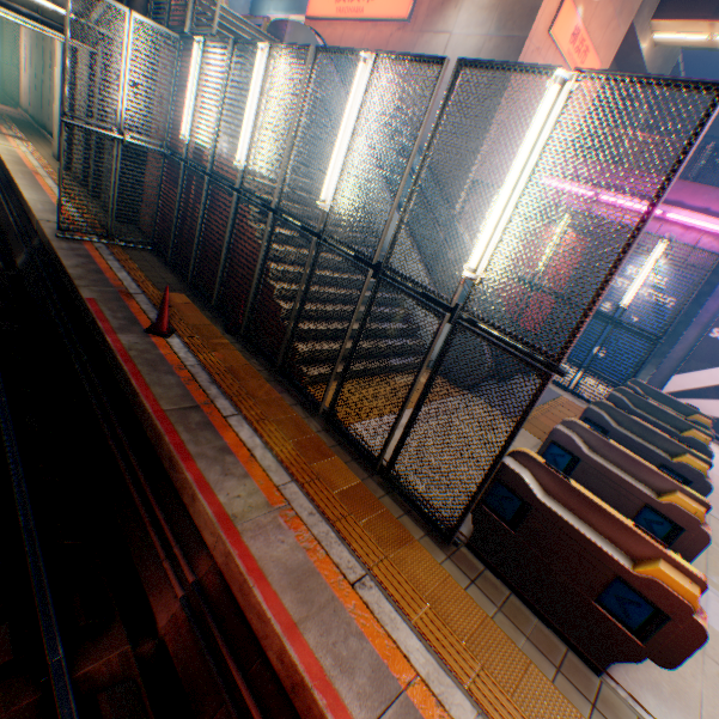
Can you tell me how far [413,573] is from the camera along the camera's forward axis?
161 inches

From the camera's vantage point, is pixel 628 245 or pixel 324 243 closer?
pixel 628 245

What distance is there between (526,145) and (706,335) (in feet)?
43.1

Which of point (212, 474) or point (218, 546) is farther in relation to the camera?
point (212, 474)

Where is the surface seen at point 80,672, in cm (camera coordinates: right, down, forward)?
(-250, 281, 353)

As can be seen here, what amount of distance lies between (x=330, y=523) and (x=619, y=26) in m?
20.6

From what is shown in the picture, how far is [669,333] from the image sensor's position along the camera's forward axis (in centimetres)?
1185

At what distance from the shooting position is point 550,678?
11.8 ft

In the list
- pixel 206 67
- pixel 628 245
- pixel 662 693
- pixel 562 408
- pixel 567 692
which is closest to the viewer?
pixel 628 245

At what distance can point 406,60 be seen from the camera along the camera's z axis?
448 centimetres

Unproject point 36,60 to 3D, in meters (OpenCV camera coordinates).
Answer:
(-18.49, -17.15, 22.05)

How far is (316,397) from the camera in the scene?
650 centimetres

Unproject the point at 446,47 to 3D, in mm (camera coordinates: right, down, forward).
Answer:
(3097, -11085, 13353)

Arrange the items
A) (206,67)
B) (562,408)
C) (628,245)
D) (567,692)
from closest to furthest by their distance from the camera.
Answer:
(628,245) → (567,692) → (206,67) → (562,408)

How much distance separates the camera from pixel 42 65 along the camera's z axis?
68.9 feet

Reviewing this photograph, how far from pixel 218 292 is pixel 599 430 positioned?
7930 mm

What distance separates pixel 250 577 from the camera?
11.5 ft

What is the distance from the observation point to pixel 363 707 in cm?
293

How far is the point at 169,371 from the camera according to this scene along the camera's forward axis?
19.2 feet

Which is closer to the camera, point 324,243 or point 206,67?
point 324,243

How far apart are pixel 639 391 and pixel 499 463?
8.22 metres

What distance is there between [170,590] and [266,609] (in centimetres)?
150

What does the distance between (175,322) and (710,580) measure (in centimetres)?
973
